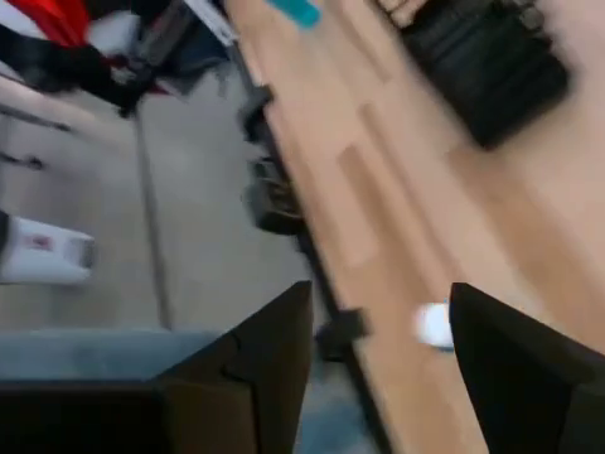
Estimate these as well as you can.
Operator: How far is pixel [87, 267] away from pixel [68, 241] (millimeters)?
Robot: 189 millimeters
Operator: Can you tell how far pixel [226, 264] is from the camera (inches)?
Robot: 68.5 inches
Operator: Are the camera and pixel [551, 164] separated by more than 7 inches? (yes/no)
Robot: yes
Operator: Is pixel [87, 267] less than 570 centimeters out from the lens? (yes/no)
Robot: yes
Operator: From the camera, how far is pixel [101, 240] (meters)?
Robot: 2.678 meters
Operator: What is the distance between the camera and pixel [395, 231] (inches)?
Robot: 13.5 inches
